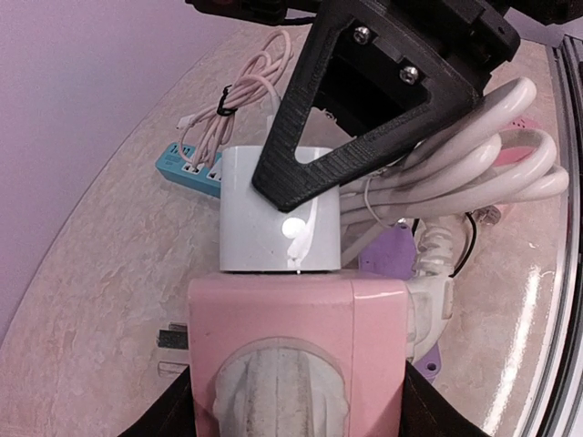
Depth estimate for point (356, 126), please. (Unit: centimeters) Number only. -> 14.0
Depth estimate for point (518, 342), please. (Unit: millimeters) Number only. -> 224
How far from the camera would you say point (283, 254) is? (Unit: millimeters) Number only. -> 100
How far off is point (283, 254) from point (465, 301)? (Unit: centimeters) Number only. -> 23.5
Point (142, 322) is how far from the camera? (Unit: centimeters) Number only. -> 34.1
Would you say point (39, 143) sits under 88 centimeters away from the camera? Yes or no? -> yes
